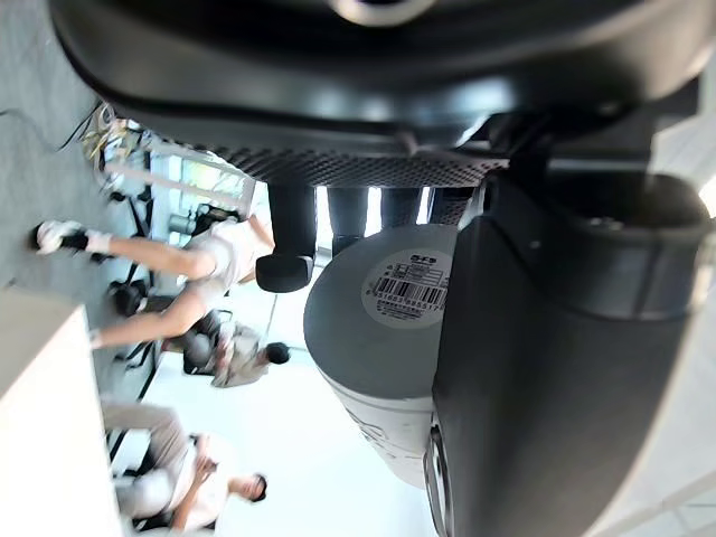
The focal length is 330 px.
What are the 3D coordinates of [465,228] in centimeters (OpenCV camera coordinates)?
(1.7, -1.0, 6.0)

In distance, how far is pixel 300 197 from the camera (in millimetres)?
124

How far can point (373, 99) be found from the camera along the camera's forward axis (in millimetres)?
46

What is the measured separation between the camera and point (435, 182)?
0.09m

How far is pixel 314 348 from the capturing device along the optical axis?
0.10 metres

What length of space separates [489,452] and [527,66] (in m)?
0.06

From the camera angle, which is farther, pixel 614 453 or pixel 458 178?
pixel 458 178

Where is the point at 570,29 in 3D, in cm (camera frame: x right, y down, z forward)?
(2.2, -2.9, 3.8)

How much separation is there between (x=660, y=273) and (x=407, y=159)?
0.175ft

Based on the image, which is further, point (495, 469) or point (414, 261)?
point (414, 261)

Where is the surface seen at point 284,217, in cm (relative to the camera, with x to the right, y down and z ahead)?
(-3.4, -2.6, 12.8)

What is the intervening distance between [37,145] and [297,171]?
68.55 inches

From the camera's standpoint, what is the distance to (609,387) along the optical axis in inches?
1.74

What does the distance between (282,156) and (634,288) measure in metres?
0.07

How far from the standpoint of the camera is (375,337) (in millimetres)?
98

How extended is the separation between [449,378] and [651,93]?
5.5cm

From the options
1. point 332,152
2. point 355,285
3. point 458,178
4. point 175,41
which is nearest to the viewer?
point 175,41

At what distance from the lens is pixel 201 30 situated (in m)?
0.04

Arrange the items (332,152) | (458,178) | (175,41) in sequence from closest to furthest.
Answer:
(175,41) < (332,152) < (458,178)

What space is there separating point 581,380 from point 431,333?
0.05 metres

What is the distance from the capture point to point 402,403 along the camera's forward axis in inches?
3.42

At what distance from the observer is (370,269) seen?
11.1cm
